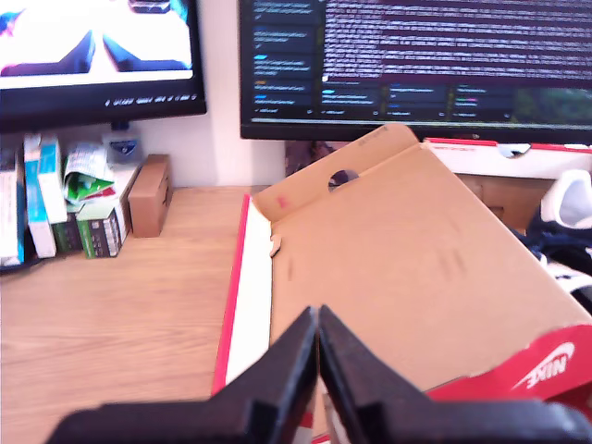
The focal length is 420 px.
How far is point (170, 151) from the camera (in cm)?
61.7
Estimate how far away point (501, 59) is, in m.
0.48
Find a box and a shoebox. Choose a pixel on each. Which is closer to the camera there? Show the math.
Box: pixel (151, 194), depth ≈ 48.8 cm
Shoebox: pixel (400, 249), depth ≈ 33.8 cm
Depths: 33.8 < 48.8
Closer to the camera: shoebox
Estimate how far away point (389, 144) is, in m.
0.47
